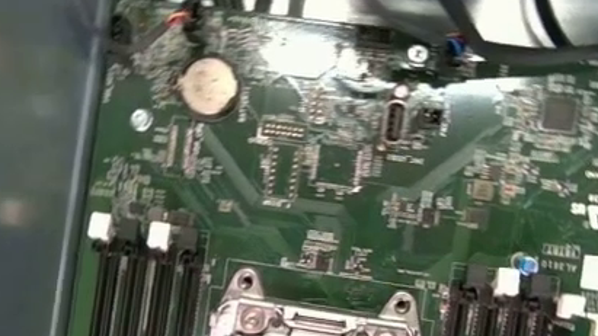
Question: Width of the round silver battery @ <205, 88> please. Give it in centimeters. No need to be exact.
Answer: 2 centimeters.

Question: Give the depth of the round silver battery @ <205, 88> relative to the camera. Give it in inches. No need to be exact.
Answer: 8 inches.

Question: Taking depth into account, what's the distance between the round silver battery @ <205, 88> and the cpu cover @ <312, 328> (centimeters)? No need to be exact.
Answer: 9 centimeters.

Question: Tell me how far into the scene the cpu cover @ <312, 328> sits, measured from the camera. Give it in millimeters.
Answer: 199 millimeters.

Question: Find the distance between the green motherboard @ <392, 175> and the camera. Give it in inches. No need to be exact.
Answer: 8 inches.

